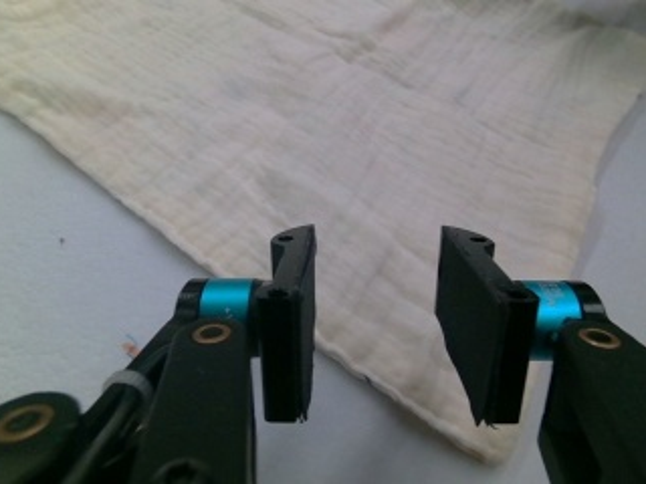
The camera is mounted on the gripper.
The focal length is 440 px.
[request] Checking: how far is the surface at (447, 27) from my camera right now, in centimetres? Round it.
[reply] About 27 cm
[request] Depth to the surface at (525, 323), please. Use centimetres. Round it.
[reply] About 7 cm
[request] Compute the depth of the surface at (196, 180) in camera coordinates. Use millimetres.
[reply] About 179 mm
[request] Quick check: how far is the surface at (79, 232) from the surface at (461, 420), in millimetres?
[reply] About 144 mm
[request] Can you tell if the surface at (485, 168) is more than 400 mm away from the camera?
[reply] No
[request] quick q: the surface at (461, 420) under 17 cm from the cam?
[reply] Yes
